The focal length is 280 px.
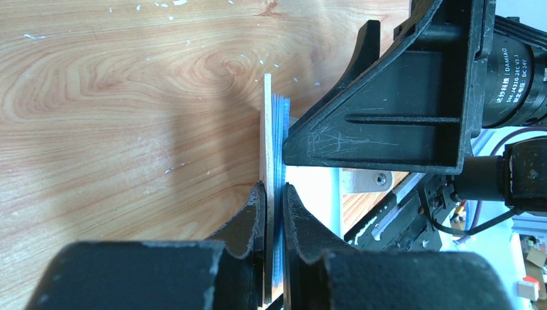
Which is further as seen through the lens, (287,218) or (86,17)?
(86,17)

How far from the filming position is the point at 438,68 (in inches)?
5.17

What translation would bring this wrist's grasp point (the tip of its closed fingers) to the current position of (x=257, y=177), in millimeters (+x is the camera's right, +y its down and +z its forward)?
(-14, -4, 51)

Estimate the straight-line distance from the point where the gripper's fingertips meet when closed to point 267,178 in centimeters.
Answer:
2.4

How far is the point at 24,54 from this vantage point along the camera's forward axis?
124 mm

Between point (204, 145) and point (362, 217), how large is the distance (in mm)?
180

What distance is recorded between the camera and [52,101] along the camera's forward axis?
130 mm

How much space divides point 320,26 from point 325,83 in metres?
0.05

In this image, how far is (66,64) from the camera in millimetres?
134

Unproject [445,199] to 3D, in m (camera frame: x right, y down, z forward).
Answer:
(0.231, 0.058, 0.383)

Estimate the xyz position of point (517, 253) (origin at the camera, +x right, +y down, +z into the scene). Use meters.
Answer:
(0.569, 0.227, 0.656)

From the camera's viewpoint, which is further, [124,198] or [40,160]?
[124,198]

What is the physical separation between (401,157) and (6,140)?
17.9 centimetres

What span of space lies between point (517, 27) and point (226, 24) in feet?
0.58

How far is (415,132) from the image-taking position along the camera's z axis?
13.5 cm

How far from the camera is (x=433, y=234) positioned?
36.6 centimetres

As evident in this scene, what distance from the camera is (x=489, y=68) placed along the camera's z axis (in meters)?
0.15

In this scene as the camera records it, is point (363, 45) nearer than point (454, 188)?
Yes

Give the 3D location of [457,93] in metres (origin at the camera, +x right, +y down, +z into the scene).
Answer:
(0.080, -0.029, 0.124)

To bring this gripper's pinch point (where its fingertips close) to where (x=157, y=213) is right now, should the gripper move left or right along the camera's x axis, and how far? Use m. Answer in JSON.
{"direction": "left", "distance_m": 0.067}

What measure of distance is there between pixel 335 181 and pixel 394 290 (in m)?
0.20

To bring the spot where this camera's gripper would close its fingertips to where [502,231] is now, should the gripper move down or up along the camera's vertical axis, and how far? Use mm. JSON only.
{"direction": "down", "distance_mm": 140}

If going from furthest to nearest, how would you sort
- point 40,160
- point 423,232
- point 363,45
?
1. point 423,232
2. point 363,45
3. point 40,160

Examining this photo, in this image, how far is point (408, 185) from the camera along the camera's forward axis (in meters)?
0.34

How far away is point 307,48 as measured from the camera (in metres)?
0.24

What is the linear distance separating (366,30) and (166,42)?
13.9cm

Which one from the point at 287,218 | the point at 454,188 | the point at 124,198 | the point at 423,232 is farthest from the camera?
the point at 454,188
